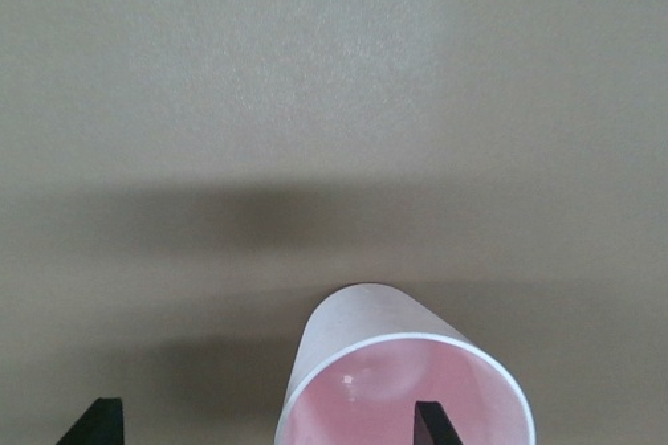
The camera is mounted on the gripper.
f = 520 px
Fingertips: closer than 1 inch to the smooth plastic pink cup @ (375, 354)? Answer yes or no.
No
